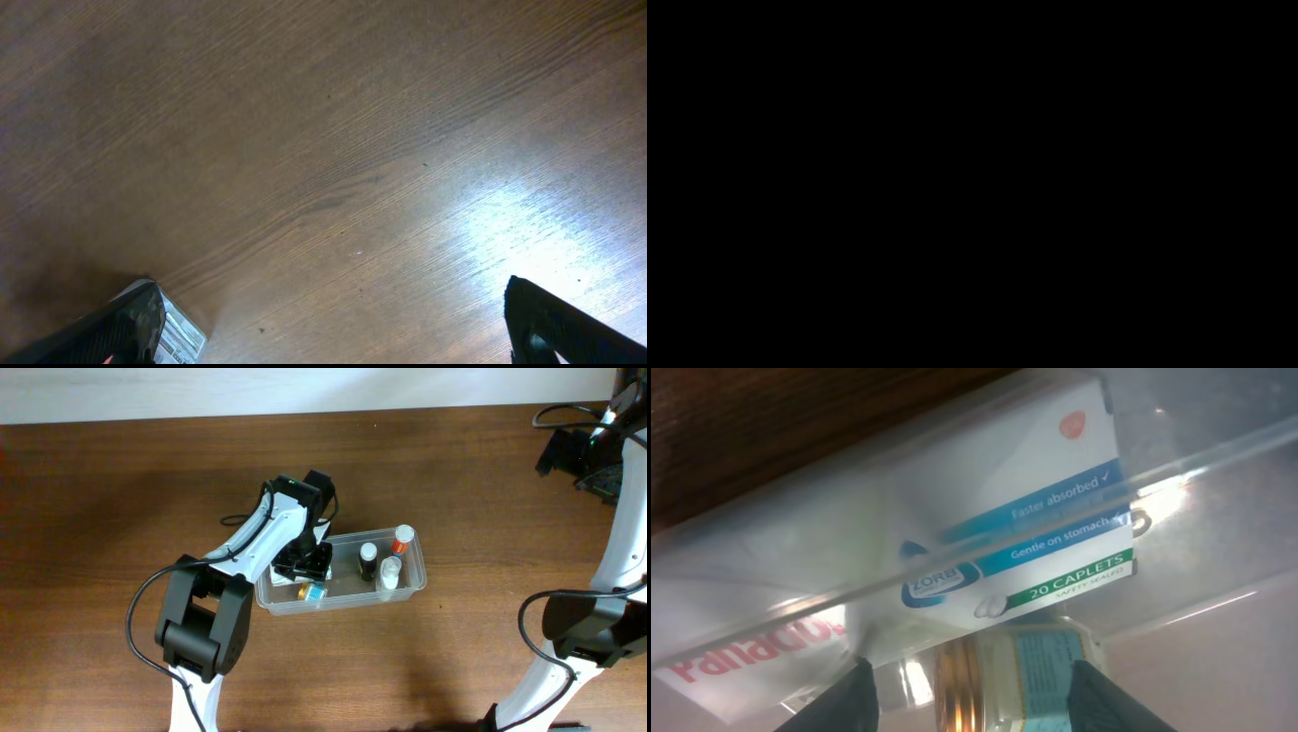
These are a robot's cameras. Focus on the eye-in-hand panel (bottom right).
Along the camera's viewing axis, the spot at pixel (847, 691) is 3.0 in out.
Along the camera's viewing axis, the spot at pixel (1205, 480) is 4.4 in out.
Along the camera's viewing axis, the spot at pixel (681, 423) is 3.4 in out.
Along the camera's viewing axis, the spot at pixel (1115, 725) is 2.6 in out.
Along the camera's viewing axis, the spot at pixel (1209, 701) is 7.6 in out.
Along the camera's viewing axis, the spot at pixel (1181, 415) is 3.9 in out.
